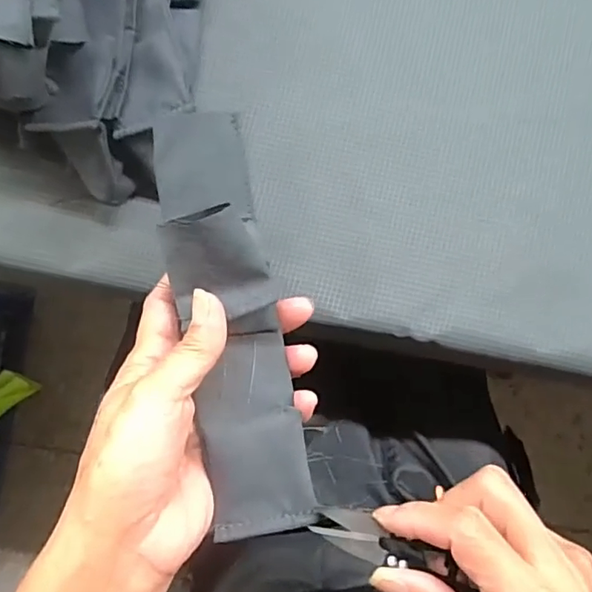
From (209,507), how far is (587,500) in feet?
4.001

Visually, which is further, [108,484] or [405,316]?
[405,316]

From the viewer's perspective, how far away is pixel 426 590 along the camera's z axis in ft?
0.717

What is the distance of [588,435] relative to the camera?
118.4cm

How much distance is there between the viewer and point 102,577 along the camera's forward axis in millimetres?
201

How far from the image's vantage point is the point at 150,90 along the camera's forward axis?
0.975 feet

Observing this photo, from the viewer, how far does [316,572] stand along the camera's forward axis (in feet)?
1.075

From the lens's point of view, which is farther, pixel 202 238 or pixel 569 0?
pixel 569 0

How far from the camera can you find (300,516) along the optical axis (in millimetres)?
238

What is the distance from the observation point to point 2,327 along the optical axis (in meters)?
1.046

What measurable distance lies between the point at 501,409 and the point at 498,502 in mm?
1100

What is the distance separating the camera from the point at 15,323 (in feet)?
3.514

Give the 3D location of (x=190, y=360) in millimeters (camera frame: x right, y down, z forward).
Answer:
(-44, 27, 224)

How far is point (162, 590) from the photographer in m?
0.216

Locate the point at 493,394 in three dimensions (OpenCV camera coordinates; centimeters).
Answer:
(44.5, 22.1, 121.7)

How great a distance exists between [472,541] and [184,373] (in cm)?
12.6

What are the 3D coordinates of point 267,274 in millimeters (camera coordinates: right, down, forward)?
(-13, -10, 246)

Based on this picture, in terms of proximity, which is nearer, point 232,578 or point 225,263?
point 225,263

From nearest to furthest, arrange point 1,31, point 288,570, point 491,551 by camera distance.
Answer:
point 491,551, point 1,31, point 288,570

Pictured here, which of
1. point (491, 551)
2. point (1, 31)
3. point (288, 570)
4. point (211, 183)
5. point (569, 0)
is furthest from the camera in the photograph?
point (569, 0)

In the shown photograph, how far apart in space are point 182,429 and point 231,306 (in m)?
0.059

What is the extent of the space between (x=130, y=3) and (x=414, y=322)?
0.795 feet

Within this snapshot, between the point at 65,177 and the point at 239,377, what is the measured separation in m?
0.175
